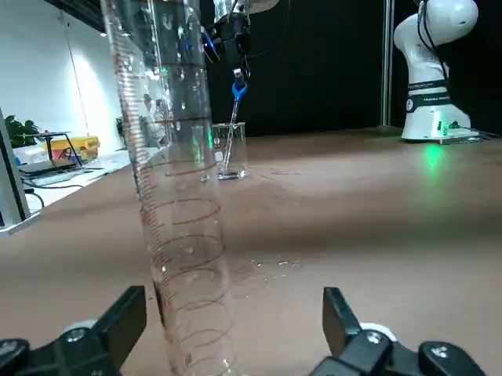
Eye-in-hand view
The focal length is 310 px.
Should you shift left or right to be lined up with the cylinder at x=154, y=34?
Left.

